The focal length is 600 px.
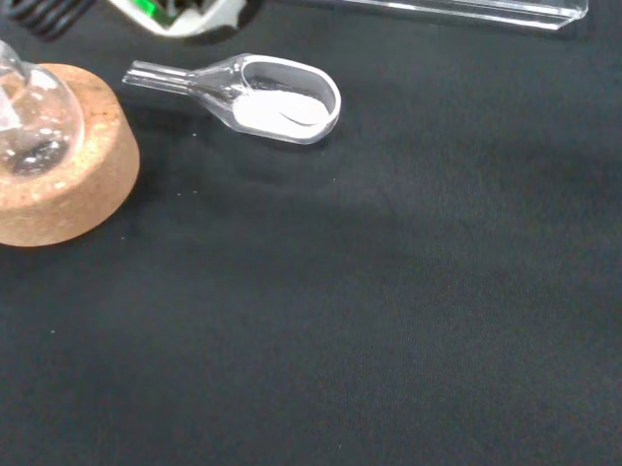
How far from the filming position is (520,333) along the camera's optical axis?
230 mm

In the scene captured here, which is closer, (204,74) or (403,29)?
(204,74)

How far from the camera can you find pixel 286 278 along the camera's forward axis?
0.24 meters

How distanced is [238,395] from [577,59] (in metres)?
0.23

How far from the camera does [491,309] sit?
235 mm

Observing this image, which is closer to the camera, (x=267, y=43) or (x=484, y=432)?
(x=484, y=432)

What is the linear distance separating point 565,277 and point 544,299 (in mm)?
14

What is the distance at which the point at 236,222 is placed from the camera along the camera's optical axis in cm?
25.9

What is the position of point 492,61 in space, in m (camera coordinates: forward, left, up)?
(0.305, -0.091, 0.086)

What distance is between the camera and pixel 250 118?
0.28m

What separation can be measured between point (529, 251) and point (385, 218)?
2.36 inches

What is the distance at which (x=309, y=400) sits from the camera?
21.9 centimetres

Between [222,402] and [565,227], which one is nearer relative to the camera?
[222,402]

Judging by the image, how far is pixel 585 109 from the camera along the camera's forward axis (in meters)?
0.29

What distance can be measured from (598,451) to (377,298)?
9.3cm

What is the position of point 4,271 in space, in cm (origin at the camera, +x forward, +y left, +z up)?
(25.0, 12.6, -1.6)

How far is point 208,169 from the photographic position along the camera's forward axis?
27.4 centimetres

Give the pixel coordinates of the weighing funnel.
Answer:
(276, 97)
